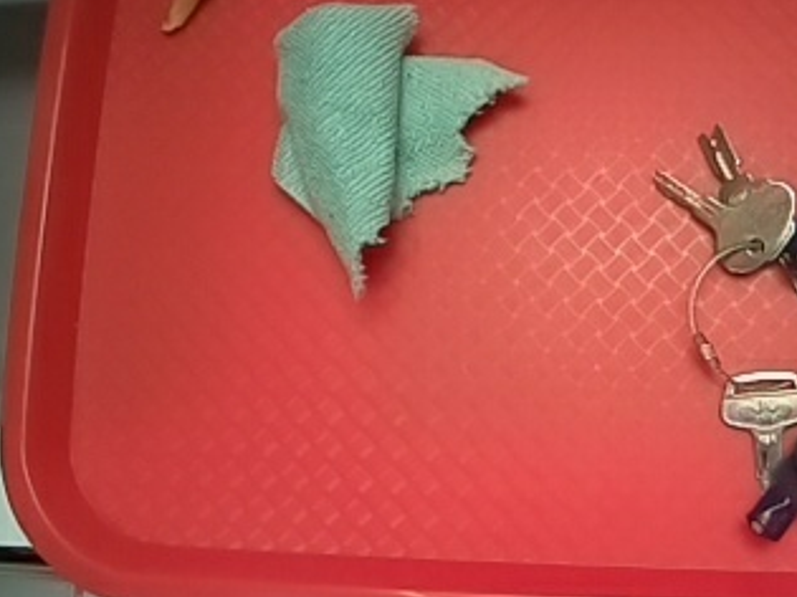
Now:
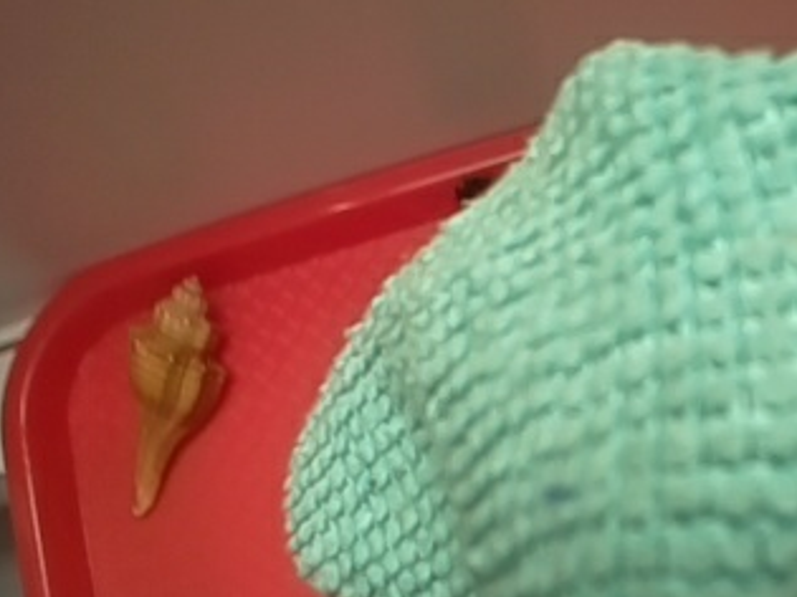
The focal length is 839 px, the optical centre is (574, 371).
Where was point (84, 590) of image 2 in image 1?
[95, 91]
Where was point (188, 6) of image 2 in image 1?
out of view
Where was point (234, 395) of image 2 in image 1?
out of view
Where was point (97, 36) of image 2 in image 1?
out of view
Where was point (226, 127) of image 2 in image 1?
out of view
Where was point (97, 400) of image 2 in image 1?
out of view
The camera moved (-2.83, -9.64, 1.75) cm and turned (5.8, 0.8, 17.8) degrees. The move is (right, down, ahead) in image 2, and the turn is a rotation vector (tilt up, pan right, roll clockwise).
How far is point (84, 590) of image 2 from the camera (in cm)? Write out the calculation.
Same point in image 1: (95, 91)
Lens distortion: too large to triangulate
Estimated depth ≈ 29.5 cm
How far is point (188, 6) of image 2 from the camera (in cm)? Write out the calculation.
Same point in image 1: out of view, so can't triangulate
Estimated depth ≈ 20.4 cm
